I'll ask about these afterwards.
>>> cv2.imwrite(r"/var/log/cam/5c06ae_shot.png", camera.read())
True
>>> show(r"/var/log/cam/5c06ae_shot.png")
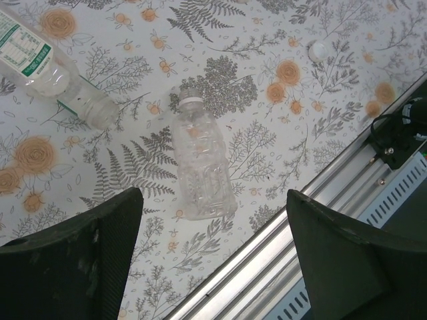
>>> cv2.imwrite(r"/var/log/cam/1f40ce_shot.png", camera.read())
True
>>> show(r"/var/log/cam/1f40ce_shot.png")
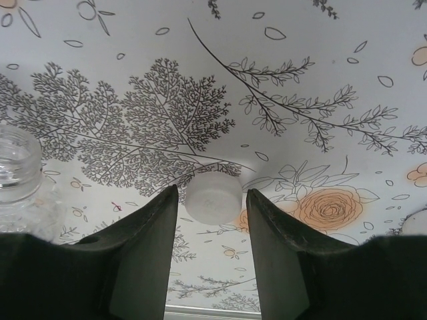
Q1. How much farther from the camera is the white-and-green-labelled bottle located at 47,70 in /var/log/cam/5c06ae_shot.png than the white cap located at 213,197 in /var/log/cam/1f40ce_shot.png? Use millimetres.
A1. 130 mm

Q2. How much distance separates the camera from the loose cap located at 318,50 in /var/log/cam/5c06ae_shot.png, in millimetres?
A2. 411 mm

